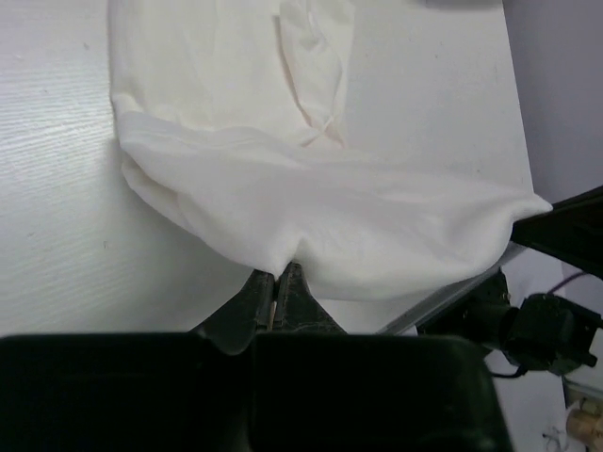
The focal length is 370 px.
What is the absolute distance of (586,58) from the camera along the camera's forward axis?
54.8cm

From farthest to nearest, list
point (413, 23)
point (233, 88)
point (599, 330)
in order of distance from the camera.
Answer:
point (413, 23) > point (599, 330) > point (233, 88)

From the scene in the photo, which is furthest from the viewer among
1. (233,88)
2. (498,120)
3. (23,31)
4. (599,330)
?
(498,120)

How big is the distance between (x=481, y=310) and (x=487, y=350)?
6.0cm

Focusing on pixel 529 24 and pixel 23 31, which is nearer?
pixel 23 31

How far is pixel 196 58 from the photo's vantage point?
1.038 feet

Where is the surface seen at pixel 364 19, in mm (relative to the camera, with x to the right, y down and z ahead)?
(80, -241, 421)

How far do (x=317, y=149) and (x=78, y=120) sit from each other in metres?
0.210

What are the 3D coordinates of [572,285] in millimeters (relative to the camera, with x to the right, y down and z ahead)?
(513, 104, 674)

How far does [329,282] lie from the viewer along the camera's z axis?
0.526ft

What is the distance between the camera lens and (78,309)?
27.7 centimetres

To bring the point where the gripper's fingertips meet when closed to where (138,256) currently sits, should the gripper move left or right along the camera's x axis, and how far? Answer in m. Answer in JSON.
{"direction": "left", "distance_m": 0.121}

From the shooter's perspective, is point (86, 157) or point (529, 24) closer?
point (86, 157)

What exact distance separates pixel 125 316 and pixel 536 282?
2.146ft

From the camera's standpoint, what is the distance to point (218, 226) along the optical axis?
181 millimetres

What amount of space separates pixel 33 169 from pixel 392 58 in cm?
39.2

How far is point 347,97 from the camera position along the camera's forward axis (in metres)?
0.410

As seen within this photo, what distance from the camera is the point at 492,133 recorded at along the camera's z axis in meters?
0.560

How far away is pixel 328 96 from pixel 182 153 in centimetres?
18.2

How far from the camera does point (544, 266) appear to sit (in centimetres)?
65.0

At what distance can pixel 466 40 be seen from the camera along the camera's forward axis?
1.711 feet

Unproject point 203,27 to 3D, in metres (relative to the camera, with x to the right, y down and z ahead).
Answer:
(-0.080, -0.178, 0.323)

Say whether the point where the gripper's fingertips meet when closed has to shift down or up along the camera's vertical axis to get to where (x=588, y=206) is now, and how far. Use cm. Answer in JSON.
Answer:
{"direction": "up", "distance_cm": 3.1}

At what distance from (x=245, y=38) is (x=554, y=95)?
52.9cm

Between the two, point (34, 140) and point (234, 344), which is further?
point (34, 140)

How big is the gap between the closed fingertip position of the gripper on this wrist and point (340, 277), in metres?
0.028

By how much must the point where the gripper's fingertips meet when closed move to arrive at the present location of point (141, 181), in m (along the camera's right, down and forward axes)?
(-0.106, -0.052, 0.120)
